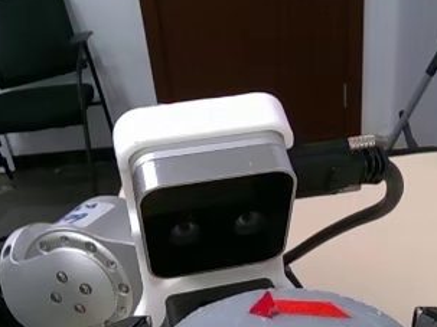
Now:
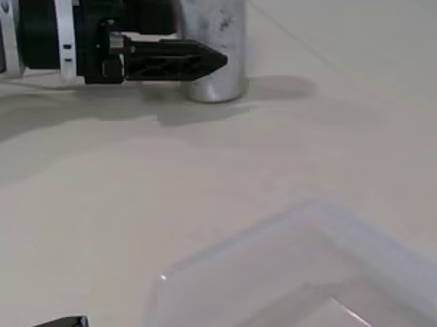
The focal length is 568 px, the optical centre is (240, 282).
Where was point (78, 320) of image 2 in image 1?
on the gripper
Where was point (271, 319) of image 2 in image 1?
out of view
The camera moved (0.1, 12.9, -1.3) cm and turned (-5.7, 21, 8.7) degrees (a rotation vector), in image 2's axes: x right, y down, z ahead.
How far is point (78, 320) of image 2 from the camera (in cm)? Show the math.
Match in image 1: it moves with the camera, so can't triangulate
Estimated depth ≈ 10.1 cm
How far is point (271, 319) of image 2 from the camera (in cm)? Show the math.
Match in image 1: out of view, so can't triangulate
Estimated depth ≈ 27.6 cm
